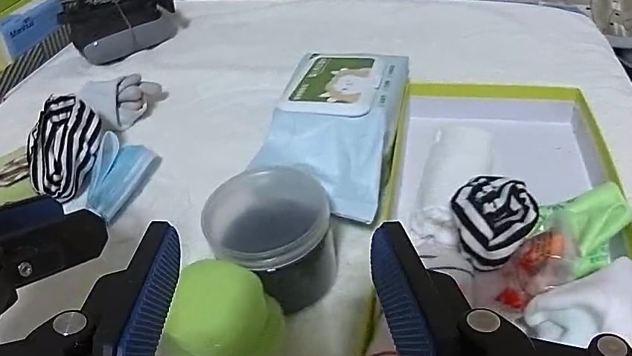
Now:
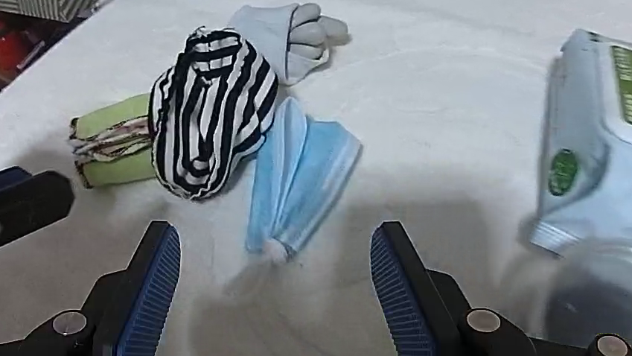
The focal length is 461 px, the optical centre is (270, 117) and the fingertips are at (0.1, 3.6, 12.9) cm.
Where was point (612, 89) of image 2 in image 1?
[294, 85]
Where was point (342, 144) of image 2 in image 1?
[139, 156]
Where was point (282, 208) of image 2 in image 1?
[97, 199]
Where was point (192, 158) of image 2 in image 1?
[51, 173]
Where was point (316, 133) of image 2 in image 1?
[125, 151]
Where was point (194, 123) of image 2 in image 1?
[51, 153]
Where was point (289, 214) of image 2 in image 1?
[99, 202]
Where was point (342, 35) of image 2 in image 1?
[157, 92]
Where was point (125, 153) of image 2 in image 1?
[15, 179]
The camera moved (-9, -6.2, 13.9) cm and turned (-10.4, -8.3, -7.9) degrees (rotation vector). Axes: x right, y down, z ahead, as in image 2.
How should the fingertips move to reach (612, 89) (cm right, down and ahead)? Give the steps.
Same point in image 1: (294, 85)
Lens distortion: too large to triangulate
Depth by eye ≈ 17.3 cm
Right of the camera ≈ 16.2 cm
Down from the camera ≈ -1.3 cm
From the fingertips = (right, down, depth) − fingertips = (16.2, -1.3, 17.3) − (0.1, 3.6, 12.9) = (16.1, -4.9, 4.4) cm
Between the fingers? no
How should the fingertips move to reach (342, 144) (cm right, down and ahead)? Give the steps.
Same point in image 1: (139, 156)
Lens distortion: small
Without the rotation = (139, 156) rotated by (10.4, 8.3, 7.9) degrees = (210, 59)
Disparity in x = 210 − 342 = -132 px
Pixels from centre = 210 − 270 = -60 px
Depth = (focal length × move right − pixels from centre × move ahead) ÷ disparity = (461 × (-9) − (-60) × 13.9) ÷ (-132) = (-4149 − (-834)) ÷ (-132) = -3315 ÷ (-132) = 25.1 cm
Right of the camera = (x − centre x) × depth ÷ focal length = (342 − 270) × 25.1 ÷ 461 = 3.9 cm
Down from the camera = (y − centre y) × depth ÷ focal length = (144 − 117) × 25.1 ÷ 461 = 1.5 cm
From the fingertips = (right, down, depth) − fingertips = (3.9, 1.5, 25.1) − (0.1, 3.6, 12.9) = (3.8, -2.1, 12.2) cm
Between the fingers? no
